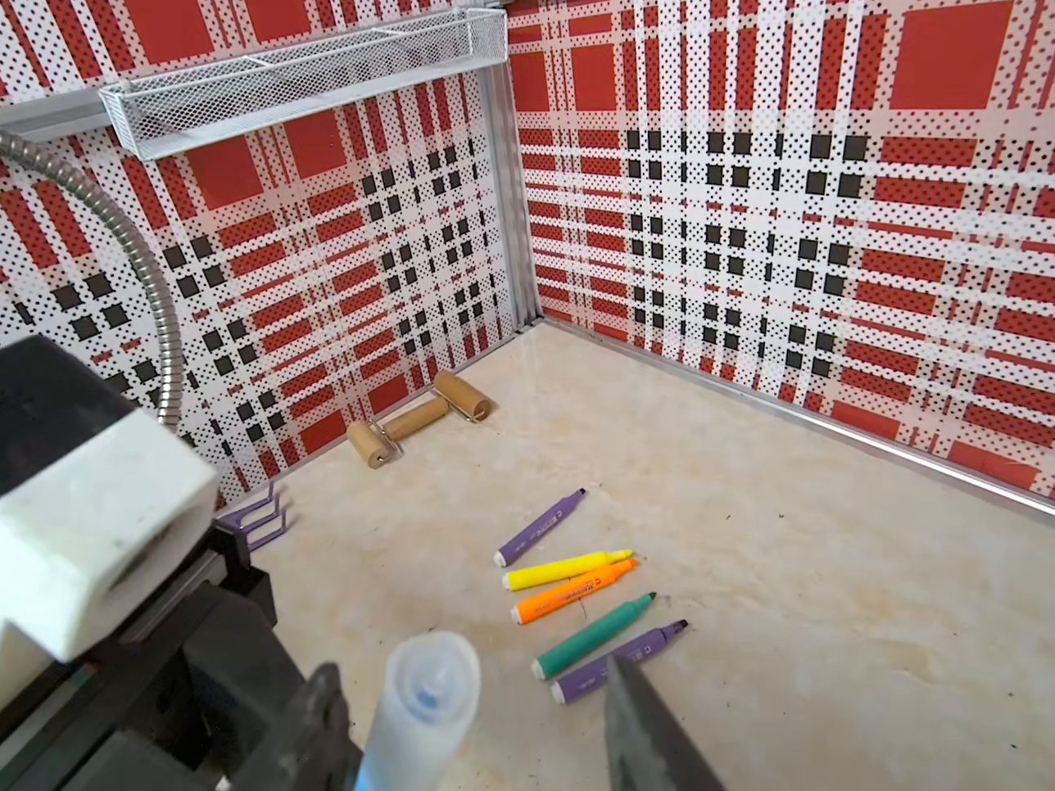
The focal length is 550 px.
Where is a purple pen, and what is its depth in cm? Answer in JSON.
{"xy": [648, 644], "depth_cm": 43.7}
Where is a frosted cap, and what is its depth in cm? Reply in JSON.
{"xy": [430, 651], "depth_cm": 8.7}
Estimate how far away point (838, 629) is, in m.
0.434
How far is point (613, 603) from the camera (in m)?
0.484
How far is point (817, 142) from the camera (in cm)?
53.6
